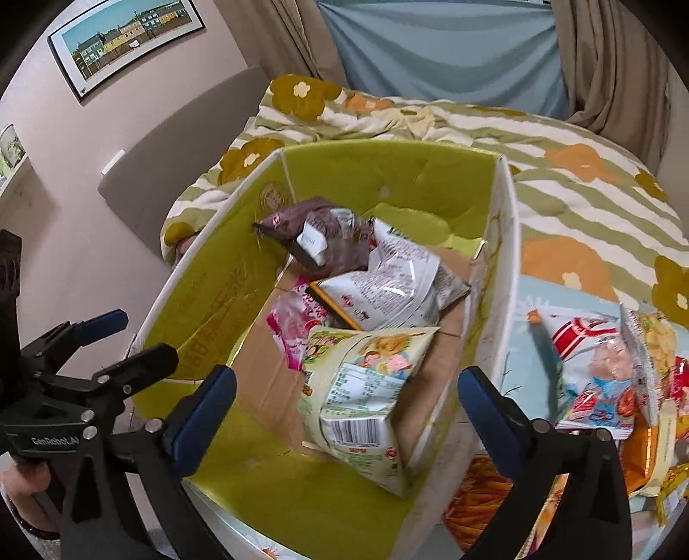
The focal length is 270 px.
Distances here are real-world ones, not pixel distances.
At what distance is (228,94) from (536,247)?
1.38 meters

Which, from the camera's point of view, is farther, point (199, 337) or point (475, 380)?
point (199, 337)

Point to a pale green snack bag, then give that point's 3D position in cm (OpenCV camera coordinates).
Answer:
(361,396), at (1.0, 5.9, 14.5)

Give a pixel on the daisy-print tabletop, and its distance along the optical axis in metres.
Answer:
[529,301], 0.223 metres

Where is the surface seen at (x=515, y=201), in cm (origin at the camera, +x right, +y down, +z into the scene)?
(11.6, -6.3, 14.5)

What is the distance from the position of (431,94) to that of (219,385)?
1.53 m

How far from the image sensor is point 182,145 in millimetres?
836

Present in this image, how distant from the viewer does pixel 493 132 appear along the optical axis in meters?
0.66

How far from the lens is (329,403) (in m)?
0.15

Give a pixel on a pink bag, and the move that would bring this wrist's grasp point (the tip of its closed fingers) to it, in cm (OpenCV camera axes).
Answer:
(293, 315), offset (-4.8, -1.7, 10.6)

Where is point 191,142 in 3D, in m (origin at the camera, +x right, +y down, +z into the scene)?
(-0.661, -0.652, 0.862)

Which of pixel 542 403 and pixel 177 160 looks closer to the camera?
pixel 542 403

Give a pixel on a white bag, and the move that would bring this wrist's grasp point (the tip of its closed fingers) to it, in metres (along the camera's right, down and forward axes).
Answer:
(387, 293), offset (0.030, -0.037, 0.059)

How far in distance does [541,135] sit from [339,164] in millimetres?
836

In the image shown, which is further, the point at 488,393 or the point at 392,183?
the point at 392,183

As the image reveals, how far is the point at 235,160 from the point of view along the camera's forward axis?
2.802 feet

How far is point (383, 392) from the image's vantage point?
0.465 feet

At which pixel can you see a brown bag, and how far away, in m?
(319, 233), 0.210 m

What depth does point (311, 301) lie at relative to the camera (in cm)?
24.2

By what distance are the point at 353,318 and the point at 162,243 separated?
2.776 ft

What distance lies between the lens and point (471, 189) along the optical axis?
21.2 cm

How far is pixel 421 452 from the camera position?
18.1cm

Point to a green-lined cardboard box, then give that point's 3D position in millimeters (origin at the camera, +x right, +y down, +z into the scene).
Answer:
[206,301], at (-135, 8, 234)
